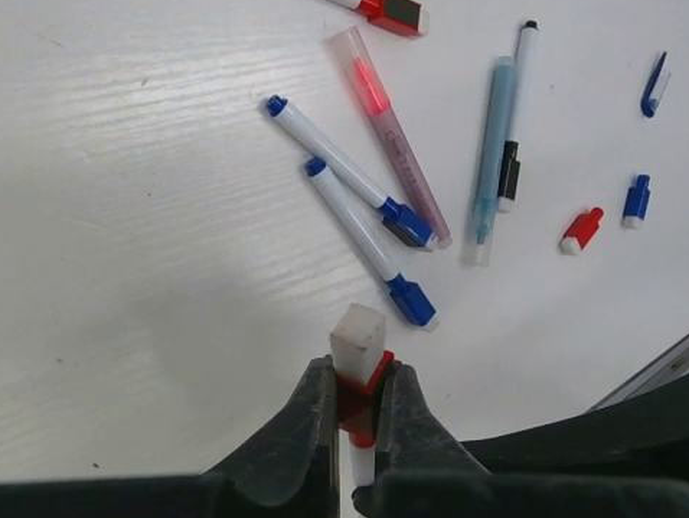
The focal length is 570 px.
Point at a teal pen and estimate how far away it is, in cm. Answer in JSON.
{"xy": [503, 74], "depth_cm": 31.3}
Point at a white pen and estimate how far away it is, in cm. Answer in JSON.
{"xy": [525, 55], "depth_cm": 32.5}
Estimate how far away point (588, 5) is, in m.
0.362
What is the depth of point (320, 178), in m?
0.254
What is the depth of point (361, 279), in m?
0.284
